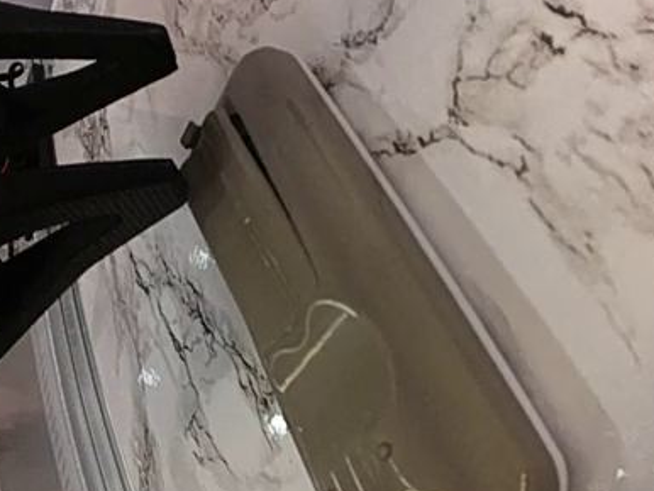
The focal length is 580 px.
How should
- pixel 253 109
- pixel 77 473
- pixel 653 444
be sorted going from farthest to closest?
pixel 77 473 → pixel 253 109 → pixel 653 444

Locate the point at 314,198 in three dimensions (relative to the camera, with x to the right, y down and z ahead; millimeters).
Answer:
(-2, -9, 112)

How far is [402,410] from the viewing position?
0.297 ft

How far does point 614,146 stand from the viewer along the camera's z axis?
0.284 ft

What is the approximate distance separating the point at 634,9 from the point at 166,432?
0.656 feet

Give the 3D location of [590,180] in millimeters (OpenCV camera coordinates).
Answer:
(43, -11, 90)

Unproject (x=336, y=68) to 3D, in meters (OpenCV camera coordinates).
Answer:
(0.002, -0.045, 0.146)

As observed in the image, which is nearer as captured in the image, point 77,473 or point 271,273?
point 271,273

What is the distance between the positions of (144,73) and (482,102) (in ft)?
0.292

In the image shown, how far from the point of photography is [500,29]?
0.106 m

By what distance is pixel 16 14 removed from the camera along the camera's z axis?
120 mm

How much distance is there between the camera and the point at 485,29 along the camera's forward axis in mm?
109

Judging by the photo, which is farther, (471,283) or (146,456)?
(146,456)

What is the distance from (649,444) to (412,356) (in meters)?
0.041

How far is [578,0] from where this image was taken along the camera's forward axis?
93 mm

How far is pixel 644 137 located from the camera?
0.082 m

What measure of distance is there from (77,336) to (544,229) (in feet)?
0.938

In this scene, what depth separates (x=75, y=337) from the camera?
31.4 cm

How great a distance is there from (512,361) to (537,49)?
0.189 ft

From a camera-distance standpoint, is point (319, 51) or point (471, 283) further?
point (319, 51)

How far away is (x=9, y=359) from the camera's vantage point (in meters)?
0.519

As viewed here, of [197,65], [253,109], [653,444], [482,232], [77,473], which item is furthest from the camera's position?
[77,473]

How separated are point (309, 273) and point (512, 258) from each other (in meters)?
0.037
